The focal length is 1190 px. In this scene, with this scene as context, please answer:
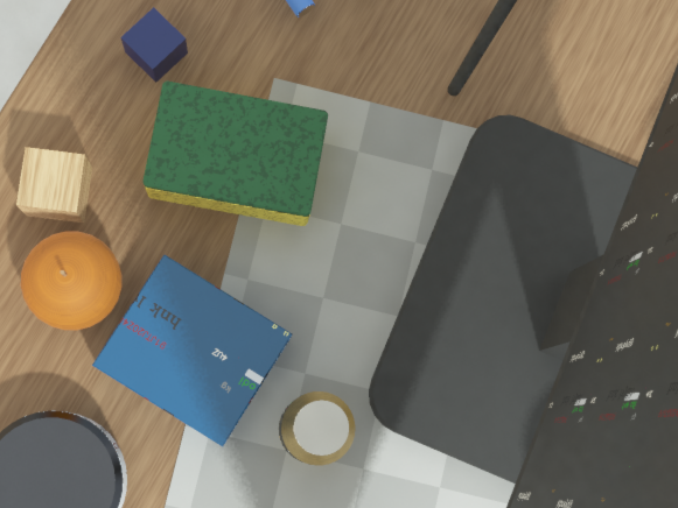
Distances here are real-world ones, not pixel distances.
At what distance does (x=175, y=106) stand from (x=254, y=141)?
0.053m

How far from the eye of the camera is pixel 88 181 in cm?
74.8

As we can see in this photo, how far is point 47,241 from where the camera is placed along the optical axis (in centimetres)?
70.5

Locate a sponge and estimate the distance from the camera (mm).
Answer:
(235, 153), 726 mm

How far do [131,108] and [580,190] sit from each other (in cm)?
29.5

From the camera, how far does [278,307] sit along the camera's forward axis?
753 mm

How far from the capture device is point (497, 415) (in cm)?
74.4

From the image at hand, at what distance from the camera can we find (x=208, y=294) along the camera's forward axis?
2.364 feet

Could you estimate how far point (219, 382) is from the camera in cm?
71.3

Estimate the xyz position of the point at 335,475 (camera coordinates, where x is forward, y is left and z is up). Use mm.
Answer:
(740, 2, -138)

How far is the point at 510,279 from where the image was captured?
0.758 meters

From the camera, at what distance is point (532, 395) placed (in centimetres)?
74.7

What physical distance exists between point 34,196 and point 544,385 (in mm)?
336

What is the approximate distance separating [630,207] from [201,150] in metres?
0.259

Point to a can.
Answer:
(51, 484)

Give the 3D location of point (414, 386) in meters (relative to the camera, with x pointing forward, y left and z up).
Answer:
(0.742, -0.047, -0.083)

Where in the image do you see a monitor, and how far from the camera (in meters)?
[651, 343], 0.494 meters
